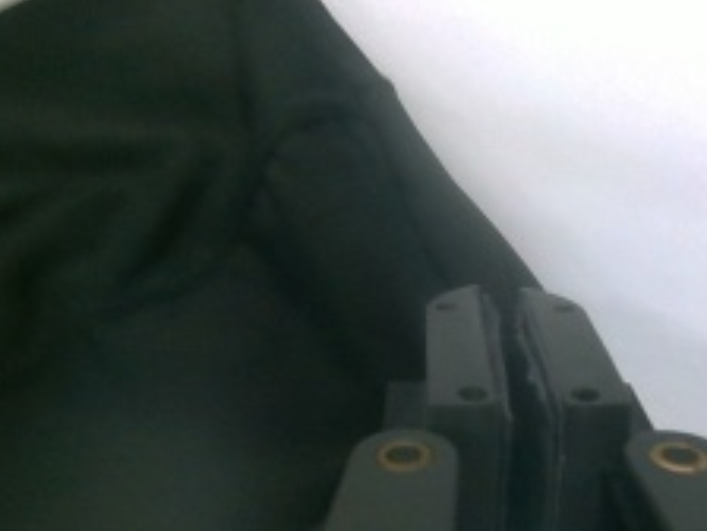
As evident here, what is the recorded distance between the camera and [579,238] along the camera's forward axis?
16.6 cm

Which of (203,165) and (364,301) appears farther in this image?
(203,165)

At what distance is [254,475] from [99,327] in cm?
6.0

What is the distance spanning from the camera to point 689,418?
0.453 feet

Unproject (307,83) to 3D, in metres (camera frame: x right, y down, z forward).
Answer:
(-0.012, -0.050, 0.197)

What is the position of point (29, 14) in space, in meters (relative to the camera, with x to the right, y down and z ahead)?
(-0.099, -0.078, 0.230)

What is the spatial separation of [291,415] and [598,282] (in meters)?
0.08

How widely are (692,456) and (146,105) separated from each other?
0.18 metres

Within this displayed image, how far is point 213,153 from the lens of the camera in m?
0.20

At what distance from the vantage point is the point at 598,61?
19.6cm

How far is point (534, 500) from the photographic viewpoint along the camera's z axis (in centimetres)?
7.8

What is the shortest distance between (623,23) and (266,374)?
0.15 m

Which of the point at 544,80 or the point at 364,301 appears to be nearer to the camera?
the point at 364,301

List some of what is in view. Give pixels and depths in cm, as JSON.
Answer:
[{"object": "fabric", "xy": [86, 241], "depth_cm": 18.4}]

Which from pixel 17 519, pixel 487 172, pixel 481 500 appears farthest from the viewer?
pixel 487 172

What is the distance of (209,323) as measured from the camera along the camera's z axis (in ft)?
0.56

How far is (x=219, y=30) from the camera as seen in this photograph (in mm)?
219

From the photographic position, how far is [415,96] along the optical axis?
7.87 inches
